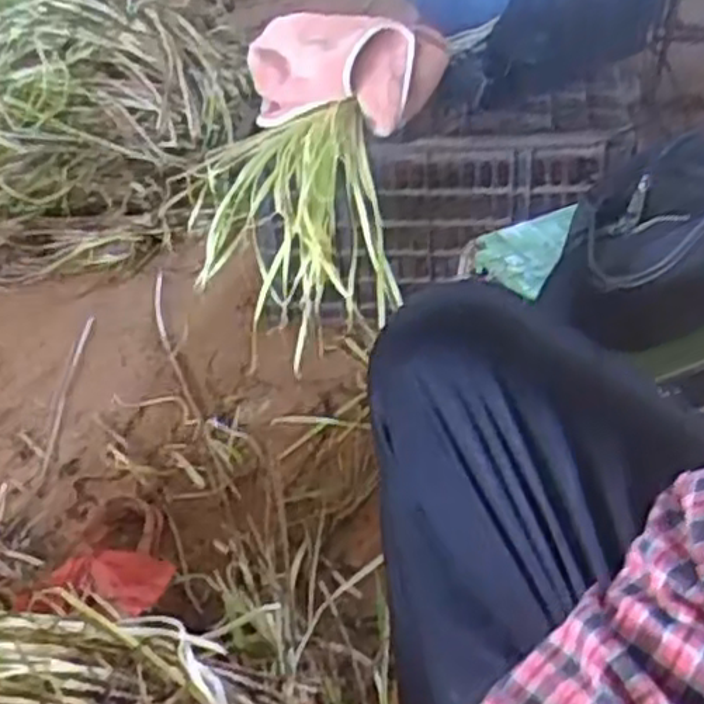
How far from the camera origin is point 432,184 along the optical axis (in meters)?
1.108

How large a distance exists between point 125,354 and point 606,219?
0.696 metres

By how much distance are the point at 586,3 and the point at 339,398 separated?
65.6 cm

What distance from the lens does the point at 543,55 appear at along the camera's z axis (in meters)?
1.270

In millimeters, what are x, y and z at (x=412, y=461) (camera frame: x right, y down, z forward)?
(35, 64, 541)

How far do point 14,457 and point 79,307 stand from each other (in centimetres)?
29.2

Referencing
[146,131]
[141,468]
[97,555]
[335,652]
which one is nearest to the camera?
[335,652]

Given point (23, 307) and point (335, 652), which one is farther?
point (23, 307)

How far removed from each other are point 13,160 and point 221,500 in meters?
0.824

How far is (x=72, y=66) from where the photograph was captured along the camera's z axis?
1573 mm

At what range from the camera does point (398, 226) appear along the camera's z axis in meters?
1.139

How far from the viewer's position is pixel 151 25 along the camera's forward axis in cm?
153.3

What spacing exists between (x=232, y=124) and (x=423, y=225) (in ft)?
1.988

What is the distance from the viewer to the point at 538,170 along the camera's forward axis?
3.524ft

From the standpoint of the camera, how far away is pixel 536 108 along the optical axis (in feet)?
3.801

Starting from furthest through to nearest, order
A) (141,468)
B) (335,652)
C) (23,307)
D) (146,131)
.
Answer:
(146,131) > (23,307) > (141,468) > (335,652)

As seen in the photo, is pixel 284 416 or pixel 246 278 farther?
pixel 246 278

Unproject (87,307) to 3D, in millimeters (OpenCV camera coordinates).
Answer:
(-386, -66, 1321)

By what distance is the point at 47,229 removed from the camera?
147.5cm

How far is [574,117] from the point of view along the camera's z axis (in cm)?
113.6

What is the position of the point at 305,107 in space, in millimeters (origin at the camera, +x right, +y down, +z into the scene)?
(-59, -304, 1152)

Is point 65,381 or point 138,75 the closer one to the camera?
point 65,381

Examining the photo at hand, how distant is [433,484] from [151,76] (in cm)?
122.4
